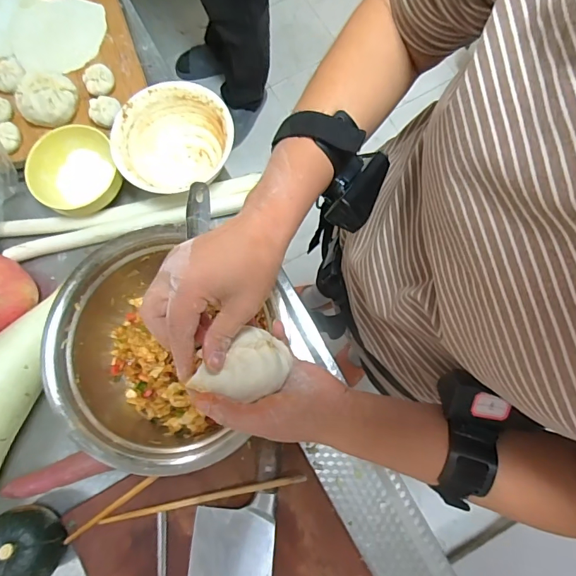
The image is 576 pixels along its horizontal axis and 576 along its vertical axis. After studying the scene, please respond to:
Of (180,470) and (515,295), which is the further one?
(180,470)

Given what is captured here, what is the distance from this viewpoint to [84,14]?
63.4 centimetres

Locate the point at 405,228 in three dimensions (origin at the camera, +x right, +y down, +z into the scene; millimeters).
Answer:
(94, -47, 337)

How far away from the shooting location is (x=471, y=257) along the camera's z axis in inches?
9.74

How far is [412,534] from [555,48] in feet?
1.595

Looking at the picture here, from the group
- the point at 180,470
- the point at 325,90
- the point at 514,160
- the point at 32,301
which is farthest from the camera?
the point at 32,301

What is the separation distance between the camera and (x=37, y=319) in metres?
0.491

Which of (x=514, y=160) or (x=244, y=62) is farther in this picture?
(x=244, y=62)

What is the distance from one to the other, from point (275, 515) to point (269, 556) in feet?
0.158

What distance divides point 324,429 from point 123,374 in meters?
0.309

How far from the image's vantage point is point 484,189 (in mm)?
233

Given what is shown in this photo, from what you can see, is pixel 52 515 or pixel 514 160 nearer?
pixel 514 160

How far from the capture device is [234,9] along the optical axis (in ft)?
3.675

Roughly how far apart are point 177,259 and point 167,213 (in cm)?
29.7

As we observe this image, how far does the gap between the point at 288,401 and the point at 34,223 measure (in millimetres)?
459

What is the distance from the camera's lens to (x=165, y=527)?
467mm

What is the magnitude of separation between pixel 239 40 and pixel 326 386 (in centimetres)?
120.0

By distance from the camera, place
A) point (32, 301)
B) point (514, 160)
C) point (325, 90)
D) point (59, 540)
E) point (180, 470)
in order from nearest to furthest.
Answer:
point (514, 160) < point (325, 90) < point (180, 470) < point (59, 540) < point (32, 301)

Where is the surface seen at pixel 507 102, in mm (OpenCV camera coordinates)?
(112, -94, 214)

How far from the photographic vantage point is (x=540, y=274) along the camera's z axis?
0.723 feet

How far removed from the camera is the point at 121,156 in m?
0.531

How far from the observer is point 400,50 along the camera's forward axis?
0.318 meters

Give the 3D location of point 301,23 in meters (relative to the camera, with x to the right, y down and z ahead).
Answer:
(0.054, -1.049, 1.670)
